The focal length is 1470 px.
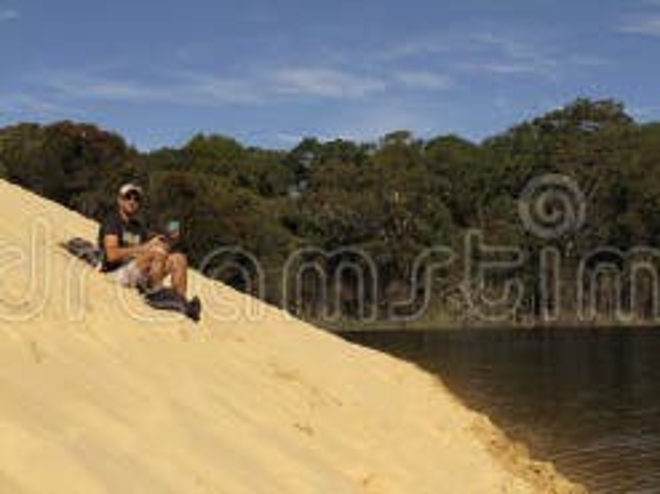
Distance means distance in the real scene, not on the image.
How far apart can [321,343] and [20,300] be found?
25.2 feet

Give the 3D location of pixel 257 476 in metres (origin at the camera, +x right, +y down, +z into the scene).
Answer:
(-0.41, 1.32, 8.50)

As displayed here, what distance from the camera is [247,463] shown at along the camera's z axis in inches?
340

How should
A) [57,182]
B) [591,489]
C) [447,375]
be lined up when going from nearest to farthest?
[591,489] < [447,375] < [57,182]

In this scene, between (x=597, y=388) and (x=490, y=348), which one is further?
(x=490, y=348)

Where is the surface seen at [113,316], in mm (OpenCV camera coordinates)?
(-1646, 530, 11296)

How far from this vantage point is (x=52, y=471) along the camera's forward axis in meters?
6.74

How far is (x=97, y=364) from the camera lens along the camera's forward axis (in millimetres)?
9453

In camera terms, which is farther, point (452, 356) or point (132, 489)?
point (452, 356)

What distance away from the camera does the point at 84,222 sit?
800 inches

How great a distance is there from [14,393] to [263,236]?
70.6 m

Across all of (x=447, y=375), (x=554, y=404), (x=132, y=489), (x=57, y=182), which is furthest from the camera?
(x=57, y=182)

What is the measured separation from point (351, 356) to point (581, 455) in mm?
3235

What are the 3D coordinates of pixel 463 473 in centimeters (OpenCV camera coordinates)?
(113, 191, 1236)

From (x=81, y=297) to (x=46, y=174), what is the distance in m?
62.6

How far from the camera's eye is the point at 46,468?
6.74 meters

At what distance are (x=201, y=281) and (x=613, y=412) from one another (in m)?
8.59

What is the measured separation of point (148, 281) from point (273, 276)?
6288cm

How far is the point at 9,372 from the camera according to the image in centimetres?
805

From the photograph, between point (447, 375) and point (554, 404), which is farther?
point (447, 375)

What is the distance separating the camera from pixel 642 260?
7458 centimetres

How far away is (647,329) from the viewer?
62222 mm

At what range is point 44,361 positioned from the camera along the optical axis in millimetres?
8781
